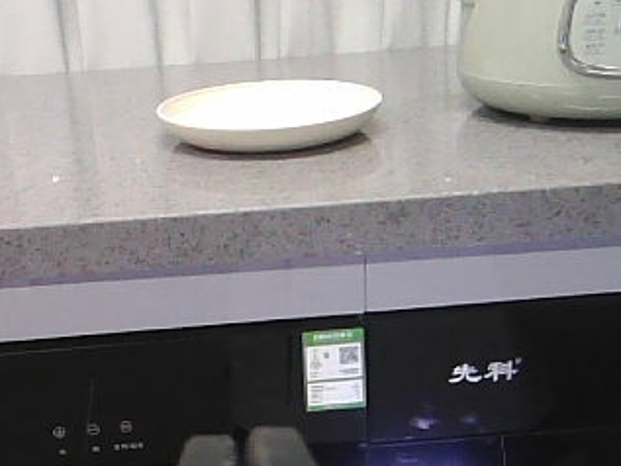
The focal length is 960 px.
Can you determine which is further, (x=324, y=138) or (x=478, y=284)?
(x=324, y=138)

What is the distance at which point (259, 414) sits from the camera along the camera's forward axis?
72.2 cm

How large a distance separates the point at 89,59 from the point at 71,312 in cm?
63.9

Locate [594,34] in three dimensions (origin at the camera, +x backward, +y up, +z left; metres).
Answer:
(-0.764, 0.149, -0.212)

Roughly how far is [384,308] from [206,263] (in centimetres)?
13.3

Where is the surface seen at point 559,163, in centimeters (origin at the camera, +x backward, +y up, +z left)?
(-72.9, 5.0, -17.9)

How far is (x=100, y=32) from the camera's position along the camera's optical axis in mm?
1231

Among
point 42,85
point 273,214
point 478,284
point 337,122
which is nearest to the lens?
point 273,214

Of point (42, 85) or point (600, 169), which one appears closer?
point (600, 169)

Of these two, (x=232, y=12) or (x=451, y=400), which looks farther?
(x=232, y=12)

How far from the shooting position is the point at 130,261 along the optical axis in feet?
2.171

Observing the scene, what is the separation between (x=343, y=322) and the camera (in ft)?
2.314

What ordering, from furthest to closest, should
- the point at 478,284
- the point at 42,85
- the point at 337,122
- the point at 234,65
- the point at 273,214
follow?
the point at 234,65 → the point at 42,85 → the point at 337,122 → the point at 478,284 → the point at 273,214

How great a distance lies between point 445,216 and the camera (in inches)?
26.56

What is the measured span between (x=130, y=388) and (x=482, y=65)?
1.308ft

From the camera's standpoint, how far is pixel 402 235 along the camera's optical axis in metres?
0.676

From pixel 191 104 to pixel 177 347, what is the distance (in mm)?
280

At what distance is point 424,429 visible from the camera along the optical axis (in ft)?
2.434

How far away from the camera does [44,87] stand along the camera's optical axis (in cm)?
113.8

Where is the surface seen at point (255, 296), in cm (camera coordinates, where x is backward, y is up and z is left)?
(-69.0, -4.5, 3.9)

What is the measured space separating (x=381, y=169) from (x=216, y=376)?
19.5 cm

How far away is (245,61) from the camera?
1248 millimetres

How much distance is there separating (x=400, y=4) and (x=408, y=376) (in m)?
0.665
